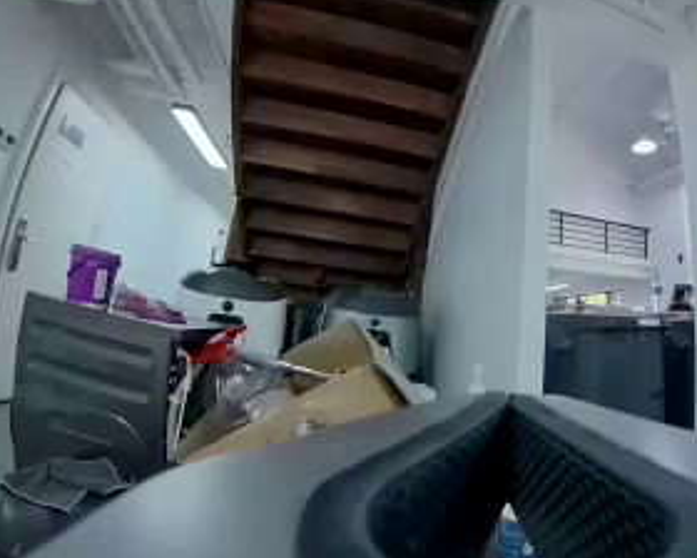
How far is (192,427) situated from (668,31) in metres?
2.37

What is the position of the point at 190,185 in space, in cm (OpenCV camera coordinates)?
(-174.8, -94.8, 420.6)

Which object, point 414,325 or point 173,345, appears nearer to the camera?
point 173,345

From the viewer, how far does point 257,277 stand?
6.390 feet

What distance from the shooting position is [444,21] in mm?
1517

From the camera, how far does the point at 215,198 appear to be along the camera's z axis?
4539 mm

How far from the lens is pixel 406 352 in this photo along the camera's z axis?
1.88 meters

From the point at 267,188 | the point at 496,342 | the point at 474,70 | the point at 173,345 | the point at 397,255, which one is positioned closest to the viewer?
the point at 173,345

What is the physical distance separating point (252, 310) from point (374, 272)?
4.115 ft

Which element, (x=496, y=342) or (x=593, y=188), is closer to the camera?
(x=496, y=342)

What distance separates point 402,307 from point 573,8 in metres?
1.66

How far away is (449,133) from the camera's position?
1.98m

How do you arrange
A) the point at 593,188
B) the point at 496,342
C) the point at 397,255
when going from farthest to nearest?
the point at 593,188 → the point at 397,255 → the point at 496,342

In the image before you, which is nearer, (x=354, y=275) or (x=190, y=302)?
(x=190, y=302)

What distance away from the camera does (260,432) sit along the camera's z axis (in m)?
0.88

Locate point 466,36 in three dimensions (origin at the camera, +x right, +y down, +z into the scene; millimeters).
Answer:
(506, -1207, 1567)

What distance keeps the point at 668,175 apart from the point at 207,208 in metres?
6.69

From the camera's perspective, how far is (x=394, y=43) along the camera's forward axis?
1669mm

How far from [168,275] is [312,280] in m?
1.83

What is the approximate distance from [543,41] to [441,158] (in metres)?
0.96

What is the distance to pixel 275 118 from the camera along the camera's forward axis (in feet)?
6.90

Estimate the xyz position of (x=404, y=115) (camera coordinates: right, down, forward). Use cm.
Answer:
(27.4, -91.9, 201.3)

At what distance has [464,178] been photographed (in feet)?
6.80
